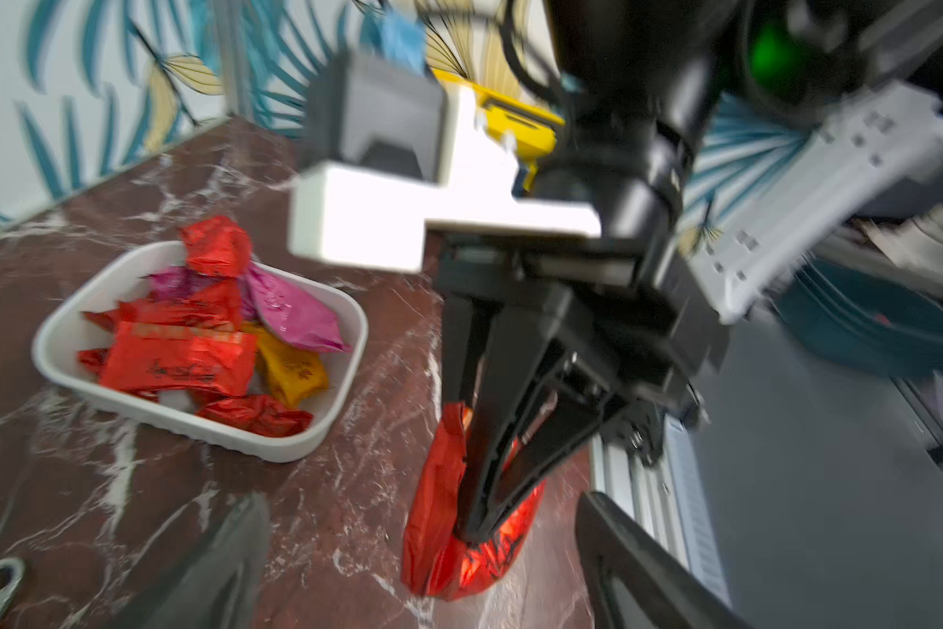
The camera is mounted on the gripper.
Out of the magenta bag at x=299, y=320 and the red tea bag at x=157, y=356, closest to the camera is the red tea bag.
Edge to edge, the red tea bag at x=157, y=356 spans 5 centimeters.
